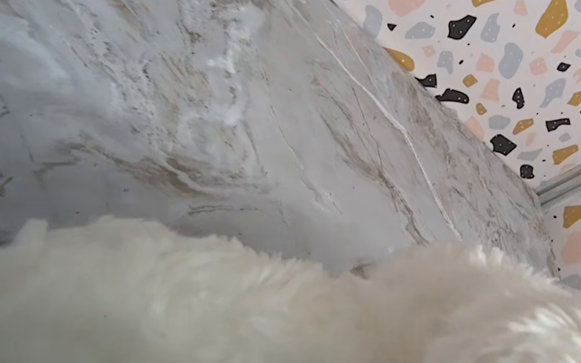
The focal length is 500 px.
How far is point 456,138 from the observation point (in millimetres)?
674

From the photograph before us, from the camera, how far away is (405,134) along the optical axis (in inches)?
22.55

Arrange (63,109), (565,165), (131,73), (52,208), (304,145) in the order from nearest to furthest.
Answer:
(52,208)
(63,109)
(131,73)
(304,145)
(565,165)

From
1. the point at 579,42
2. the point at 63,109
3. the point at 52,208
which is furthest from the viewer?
the point at 579,42

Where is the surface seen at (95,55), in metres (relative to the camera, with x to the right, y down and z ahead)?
(-0.107, -0.069, 0.336)

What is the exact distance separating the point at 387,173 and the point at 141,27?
0.826 ft

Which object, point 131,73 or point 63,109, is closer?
point 63,109

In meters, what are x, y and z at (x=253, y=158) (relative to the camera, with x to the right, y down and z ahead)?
(-0.022, -0.015, 0.385)

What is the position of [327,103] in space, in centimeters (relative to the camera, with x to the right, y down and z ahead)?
(4.0, -6.9, 48.6)

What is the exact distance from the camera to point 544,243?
29.98 inches

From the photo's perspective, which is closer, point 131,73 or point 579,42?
point 131,73

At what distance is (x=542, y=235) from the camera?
772mm

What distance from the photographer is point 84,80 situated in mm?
324

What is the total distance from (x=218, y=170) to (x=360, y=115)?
205 millimetres

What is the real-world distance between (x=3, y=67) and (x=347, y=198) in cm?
24.6

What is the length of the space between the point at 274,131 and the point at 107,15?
13.0 centimetres

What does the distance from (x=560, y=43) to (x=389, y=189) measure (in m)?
0.377

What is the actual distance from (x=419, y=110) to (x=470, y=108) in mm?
176

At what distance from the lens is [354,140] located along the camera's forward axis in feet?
1.607

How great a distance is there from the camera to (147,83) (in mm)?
352

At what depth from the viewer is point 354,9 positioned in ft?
2.105

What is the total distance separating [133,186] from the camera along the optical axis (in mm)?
312
